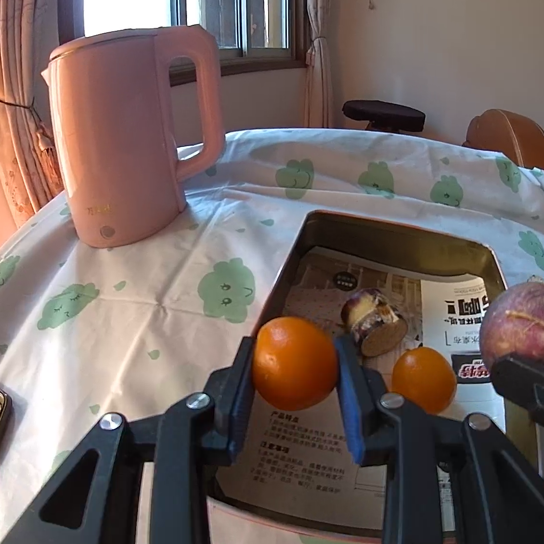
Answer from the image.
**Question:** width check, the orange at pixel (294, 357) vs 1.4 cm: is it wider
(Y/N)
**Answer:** Y.

